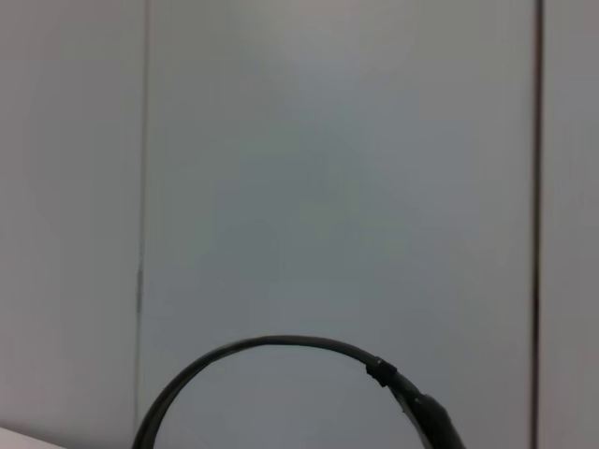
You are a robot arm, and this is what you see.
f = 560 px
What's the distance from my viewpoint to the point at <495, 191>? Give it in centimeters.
41.8 cm.
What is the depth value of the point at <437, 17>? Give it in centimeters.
Its depth is about 44.0 cm.
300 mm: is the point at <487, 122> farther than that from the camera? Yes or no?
yes
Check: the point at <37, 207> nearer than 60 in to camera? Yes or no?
yes
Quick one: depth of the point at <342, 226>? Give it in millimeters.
Depth: 478 mm.
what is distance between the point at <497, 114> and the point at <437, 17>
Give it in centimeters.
Around 9.1 cm, point to point.
